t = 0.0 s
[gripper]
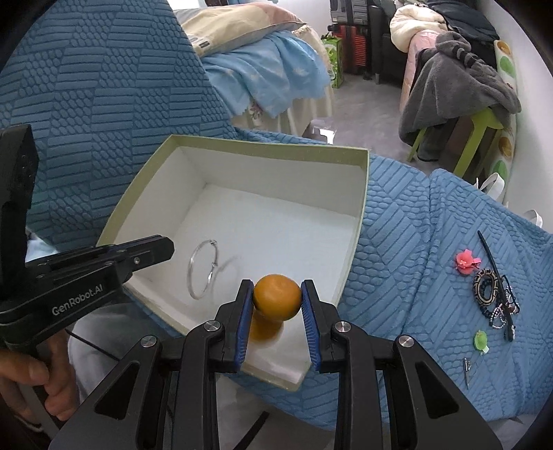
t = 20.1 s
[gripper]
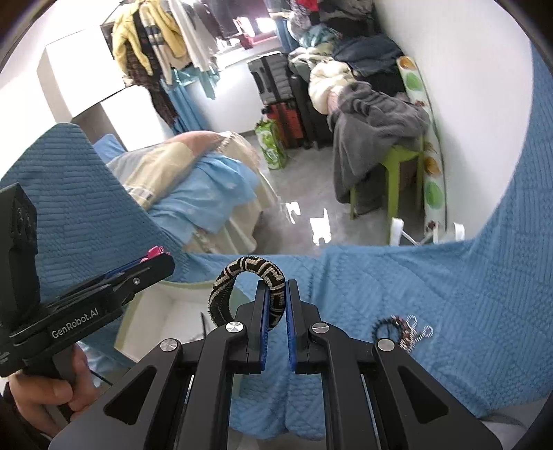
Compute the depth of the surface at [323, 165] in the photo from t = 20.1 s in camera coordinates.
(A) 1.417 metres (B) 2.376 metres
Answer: (A) 1.417 metres
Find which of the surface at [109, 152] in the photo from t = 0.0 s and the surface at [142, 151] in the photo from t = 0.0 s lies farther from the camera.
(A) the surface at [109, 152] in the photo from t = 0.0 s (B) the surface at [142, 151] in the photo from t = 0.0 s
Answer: (B) the surface at [142, 151] in the photo from t = 0.0 s
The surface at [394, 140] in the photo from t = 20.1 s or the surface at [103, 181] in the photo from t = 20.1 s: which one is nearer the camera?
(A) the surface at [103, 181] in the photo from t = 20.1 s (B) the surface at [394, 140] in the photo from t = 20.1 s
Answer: (A) the surface at [103, 181] in the photo from t = 20.1 s
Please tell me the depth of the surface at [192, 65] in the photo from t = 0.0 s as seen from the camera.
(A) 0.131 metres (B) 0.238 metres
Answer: (B) 0.238 metres
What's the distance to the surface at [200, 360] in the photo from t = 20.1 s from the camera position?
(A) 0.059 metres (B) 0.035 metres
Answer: (A) 0.059 metres
